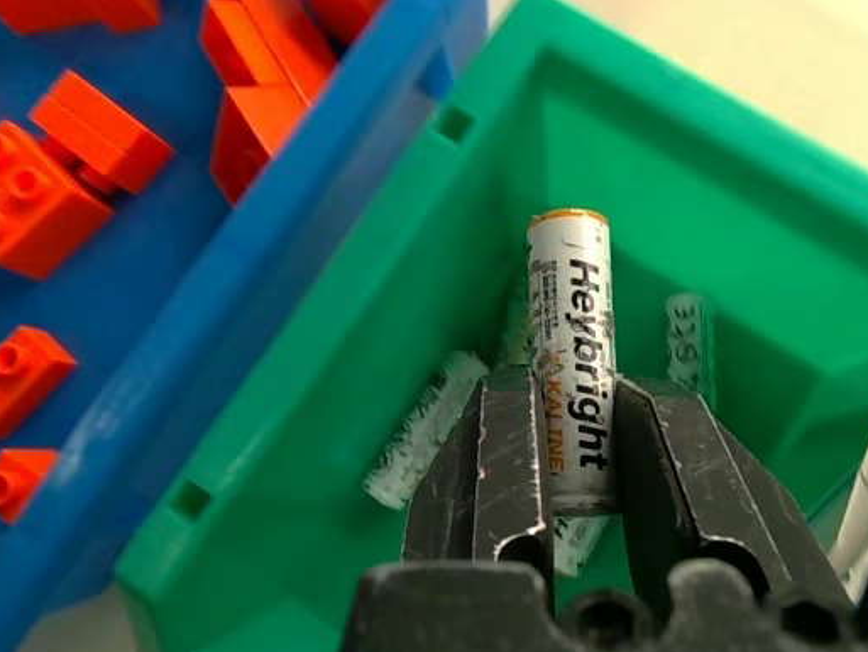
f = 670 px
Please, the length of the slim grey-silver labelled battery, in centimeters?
It's about 5.2 cm long.
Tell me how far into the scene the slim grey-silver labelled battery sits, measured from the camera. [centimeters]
That's 11.4 cm.
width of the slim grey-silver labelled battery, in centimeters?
I'd put it at 1.4 cm.
